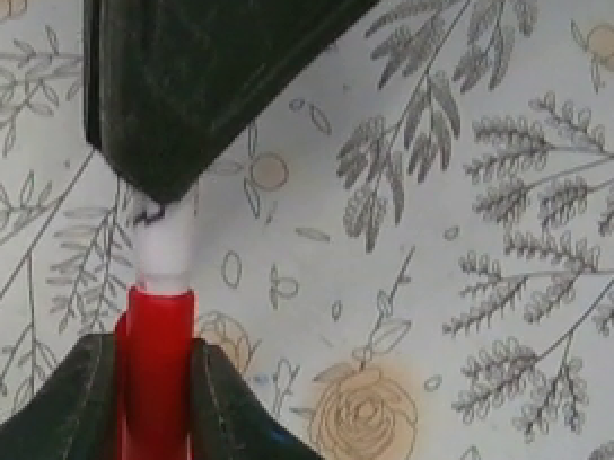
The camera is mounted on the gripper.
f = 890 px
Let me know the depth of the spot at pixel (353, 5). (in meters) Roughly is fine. 0.12 m
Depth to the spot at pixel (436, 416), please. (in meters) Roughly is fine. 0.22 m
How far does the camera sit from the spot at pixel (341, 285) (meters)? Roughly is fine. 0.22 m
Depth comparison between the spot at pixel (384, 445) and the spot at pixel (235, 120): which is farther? The spot at pixel (384, 445)
